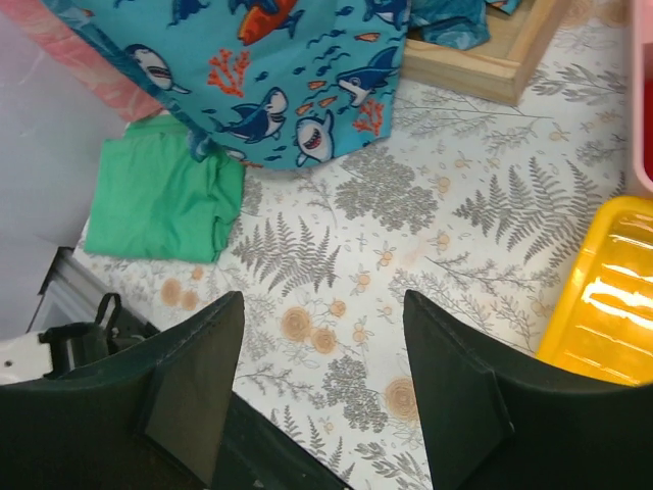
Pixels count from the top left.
The axial distance from the jaws to the pink tray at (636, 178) is 132 millimetres.
